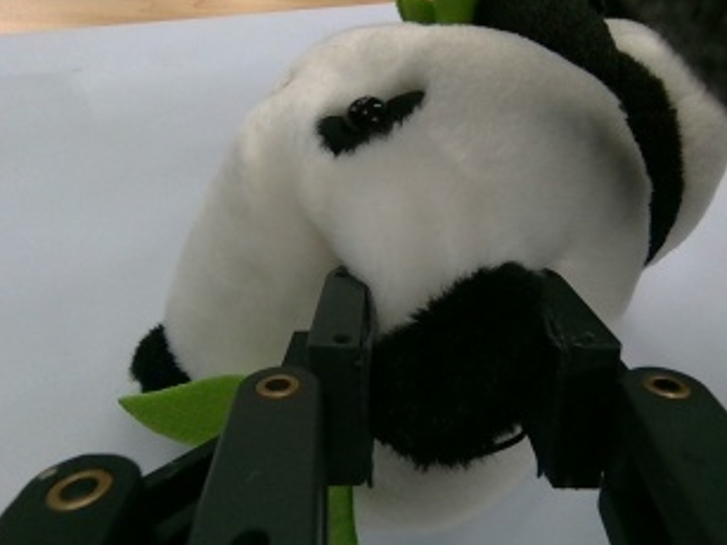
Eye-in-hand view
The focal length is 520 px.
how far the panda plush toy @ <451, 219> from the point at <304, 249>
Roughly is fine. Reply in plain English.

The panda plush toy @ <451, 219> and the point at <304, 249> sit about 3 cm from each other.

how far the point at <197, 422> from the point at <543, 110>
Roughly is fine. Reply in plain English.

The point at <197, 422> and the point at <543, 110> sit about 11 cm from each other.

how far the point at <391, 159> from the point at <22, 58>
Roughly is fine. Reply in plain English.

The point at <391, 159> and the point at <22, 58> sit about 25 cm from each other.

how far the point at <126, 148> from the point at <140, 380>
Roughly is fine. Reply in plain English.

The point at <126, 148> and the point at <140, 380> sit about 12 cm from each other.

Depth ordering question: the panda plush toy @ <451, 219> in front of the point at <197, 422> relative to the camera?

yes

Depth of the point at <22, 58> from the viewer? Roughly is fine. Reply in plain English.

Seen from the camera, the point at <22, 58> lies at a depth of 26 cm.

